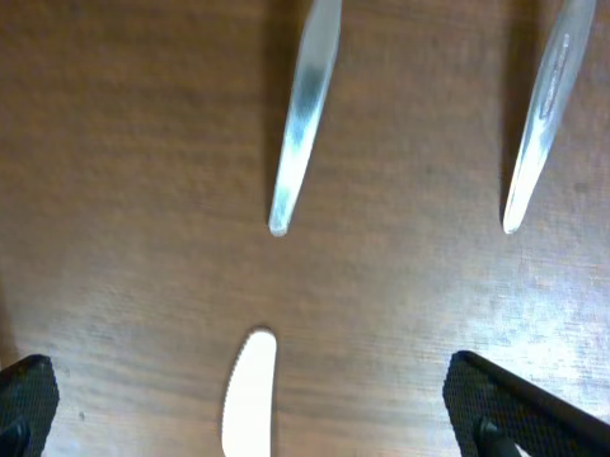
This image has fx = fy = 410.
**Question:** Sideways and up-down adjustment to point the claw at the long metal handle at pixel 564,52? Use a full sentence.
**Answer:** In its own frame, the gripper should go toward the long metal handle at pixel 564,52 by 0.100 meters to the right and 0.066 meters up.

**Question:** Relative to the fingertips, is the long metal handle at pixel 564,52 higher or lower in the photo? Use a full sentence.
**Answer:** In the photo, the long metal handle at pixel 564,52 appears higher than the fingertips.

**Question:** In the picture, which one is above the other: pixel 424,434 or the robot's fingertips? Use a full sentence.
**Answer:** In the picture, the robot's fingertips are above pixel 424,434.

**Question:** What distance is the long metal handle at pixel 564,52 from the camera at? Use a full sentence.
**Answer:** The distance from the camera to the long metal handle at pixel 564,52 is 0.130 meters.

